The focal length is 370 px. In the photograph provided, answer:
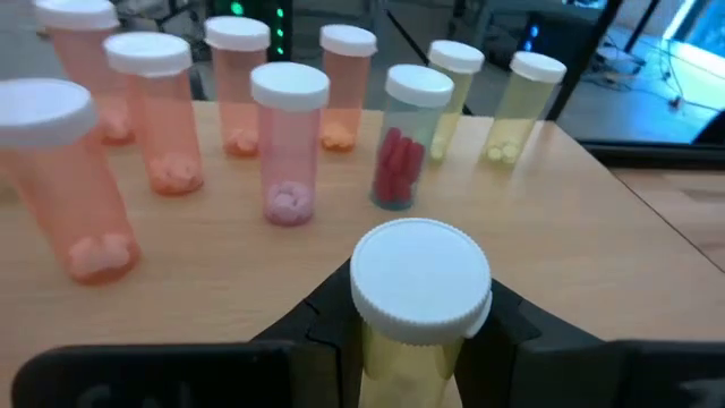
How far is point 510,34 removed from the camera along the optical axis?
11.056ft

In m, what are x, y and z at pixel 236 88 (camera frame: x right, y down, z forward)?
(-0.060, -0.055, 0.169)

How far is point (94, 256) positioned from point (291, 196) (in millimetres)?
70

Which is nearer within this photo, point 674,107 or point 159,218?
point 159,218

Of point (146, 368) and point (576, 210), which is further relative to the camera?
point (576, 210)

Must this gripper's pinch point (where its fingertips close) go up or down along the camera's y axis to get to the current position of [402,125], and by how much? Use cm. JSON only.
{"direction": "up", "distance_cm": 5.3}

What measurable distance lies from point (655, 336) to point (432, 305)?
0.13 meters

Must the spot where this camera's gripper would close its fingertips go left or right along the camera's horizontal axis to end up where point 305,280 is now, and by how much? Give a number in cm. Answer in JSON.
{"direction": "left", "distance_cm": 3.3}

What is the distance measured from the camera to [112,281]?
126mm

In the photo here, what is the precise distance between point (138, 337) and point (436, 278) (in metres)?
0.10

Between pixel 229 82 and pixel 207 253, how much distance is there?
0.08 metres

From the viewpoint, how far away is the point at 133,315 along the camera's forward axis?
0.12 meters

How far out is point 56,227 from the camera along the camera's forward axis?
0.11 meters

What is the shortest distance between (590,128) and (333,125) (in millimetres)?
2890

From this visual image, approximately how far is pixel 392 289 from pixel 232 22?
15.1 cm

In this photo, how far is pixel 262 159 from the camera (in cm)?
14.2

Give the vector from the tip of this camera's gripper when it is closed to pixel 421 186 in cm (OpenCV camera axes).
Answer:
(2.0, -3.0, 8.8)

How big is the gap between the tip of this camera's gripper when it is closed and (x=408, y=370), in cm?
3.7

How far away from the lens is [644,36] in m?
3.98

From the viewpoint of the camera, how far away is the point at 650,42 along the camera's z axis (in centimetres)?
388.5

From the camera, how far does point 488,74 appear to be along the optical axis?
318.0 centimetres

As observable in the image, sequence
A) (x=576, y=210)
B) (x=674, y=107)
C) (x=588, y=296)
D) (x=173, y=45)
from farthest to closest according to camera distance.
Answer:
(x=674, y=107) > (x=576, y=210) > (x=588, y=296) > (x=173, y=45)

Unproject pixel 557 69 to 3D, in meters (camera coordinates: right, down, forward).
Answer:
(0.097, -0.070, 0.185)

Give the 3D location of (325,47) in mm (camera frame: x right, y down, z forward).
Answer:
(-19, -76, 173)

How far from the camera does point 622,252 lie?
7.09 inches

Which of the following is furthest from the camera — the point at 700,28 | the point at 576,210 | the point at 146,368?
the point at 700,28
